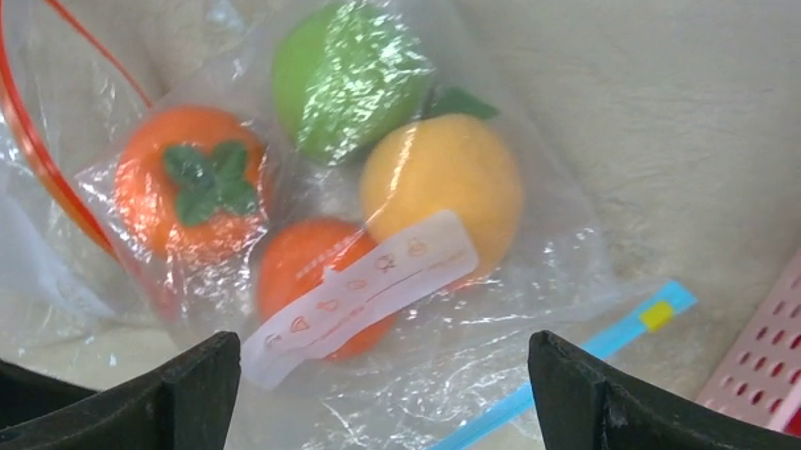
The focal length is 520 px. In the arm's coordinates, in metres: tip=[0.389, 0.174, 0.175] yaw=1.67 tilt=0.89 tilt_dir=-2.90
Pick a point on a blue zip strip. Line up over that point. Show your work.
Blue zip strip: pixel (620, 334)
Going straight down, the gripper lands at: (435, 310)
Error right in the picture: about 0.097 m
Error up in the picture: about -0.010 m
Picture right, in the arm's axes = (cos(yaw), sin(yaw)) = (cos(1.67), sin(1.67)) = (-0.099, 0.995)
Picture up, in the arm's axes = (-sin(yaw), cos(yaw)) = (-0.995, -0.099)
Move = error right * picture right + error up * picture up = 0.097 * (-0.099, 0.995) + (-0.010) * (-0.995, -0.099) = (0.000, 0.098) m
Target = tip + move = (0.389, 0.174) + (0.000, 0.098) = (0.389, 0.272) m
Length of the move = sqrt(0.000^2 + 0.098^2) = 0.098 m
Lined up before moving (within 0.02 m)? 0.098 >= 0.02, so no
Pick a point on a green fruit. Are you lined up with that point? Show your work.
Green fruit: pixel (350, 70)
Going straight down, the gripper lands at: (435, 310)
Error right in the picture: about -0.033 m
Error up in the picture: about 0.118 m
Picture right, in the arm's axes = (cos(yaw), sin(yaw)) = (cos(1.67), sin(1.67)) = (-0.099, 0.995)
Picture up, in the arm's axes = (-sin(yaw), cos(yaw)) = (-0.995, -0.099)
Move = error right * picture right + error up * picture up = -0.033 * (-0.099, 0.995) + 0.118 * (-0.995, -0.099) = (-0.114, -0.045) m
Target = tip + move = (0.389, 0.174) + (-0.114, -0.045) = (0.275, 0.129) m
Length of the move = sqrt((-0.114)^2 + (-0.045)^2) = 0.123 m
Lined up (within 0.02 m)? 0.123 >= 0.02, so no
